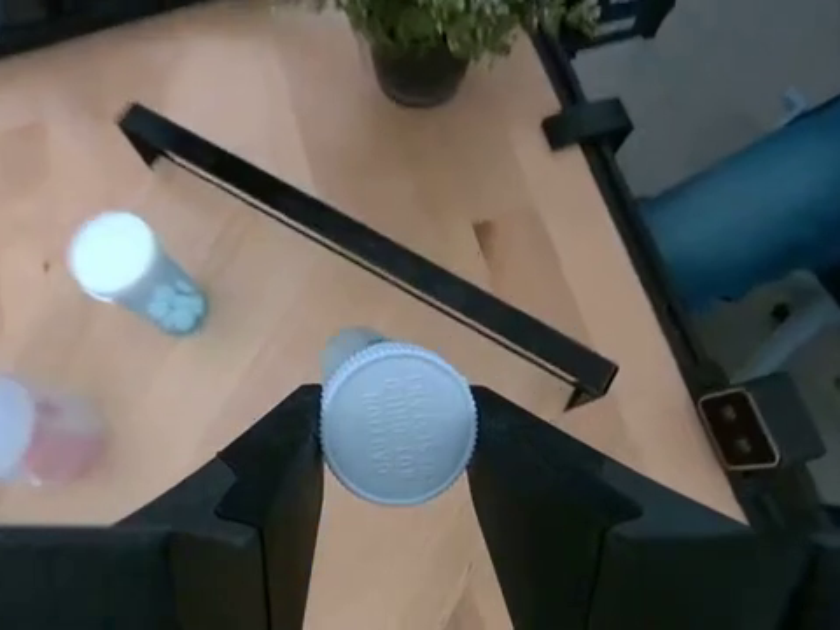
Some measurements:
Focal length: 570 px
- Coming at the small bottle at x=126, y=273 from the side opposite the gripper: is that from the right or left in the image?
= left
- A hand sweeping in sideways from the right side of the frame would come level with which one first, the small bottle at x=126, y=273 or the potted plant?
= the potted plant
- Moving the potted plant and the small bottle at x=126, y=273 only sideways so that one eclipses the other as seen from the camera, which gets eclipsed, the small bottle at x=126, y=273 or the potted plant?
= the potted plant
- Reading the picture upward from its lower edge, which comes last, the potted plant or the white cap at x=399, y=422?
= the potted plant
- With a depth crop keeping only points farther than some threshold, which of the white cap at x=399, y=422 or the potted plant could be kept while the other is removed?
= the potted plant
